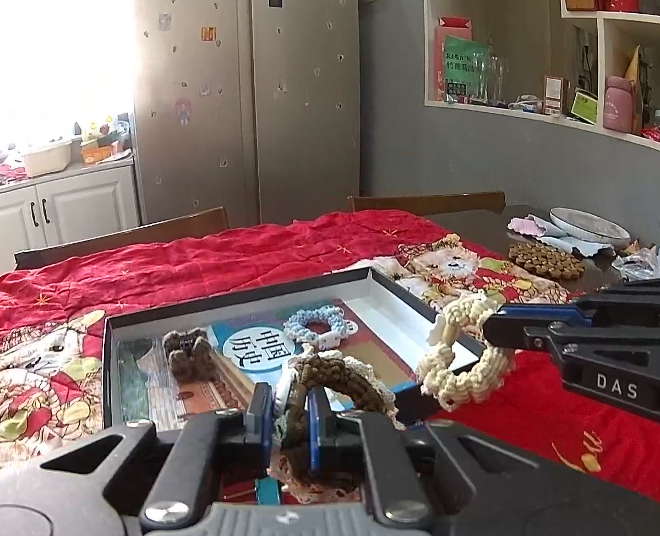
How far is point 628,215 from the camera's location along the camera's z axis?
0.799 m

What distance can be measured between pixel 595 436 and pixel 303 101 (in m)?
1.498

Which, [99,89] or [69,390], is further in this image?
[99,89]

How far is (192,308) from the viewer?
41.7 centimetres

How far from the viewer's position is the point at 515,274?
0.579m

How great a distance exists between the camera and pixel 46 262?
649mm

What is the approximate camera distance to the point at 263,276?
1.829 feet

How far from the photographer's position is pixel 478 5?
1270 millimetres

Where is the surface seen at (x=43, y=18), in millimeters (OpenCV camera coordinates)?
(-1445, -1360, 1455)

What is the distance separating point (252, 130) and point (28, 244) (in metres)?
1.110

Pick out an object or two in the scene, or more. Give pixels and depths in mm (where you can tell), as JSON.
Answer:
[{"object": "red quilt", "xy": [184, 270], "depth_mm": 558}, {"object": "brown ring", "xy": [186, 350]}, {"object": "pale blue ring", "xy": [318, 325]}, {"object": "black tray", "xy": [399, 294], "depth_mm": 459}, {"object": "cream crocheted ring", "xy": [459, 353]}]

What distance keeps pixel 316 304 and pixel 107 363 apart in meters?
0.243

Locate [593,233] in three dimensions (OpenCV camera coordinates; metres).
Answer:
(0.559, -0.081, 0.737)

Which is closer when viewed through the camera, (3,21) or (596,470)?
(596,470)

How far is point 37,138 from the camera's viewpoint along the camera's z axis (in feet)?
5.487

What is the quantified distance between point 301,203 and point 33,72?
161.4 cm

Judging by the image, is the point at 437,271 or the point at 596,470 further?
the point at 437,271

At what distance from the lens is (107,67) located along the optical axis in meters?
1.733
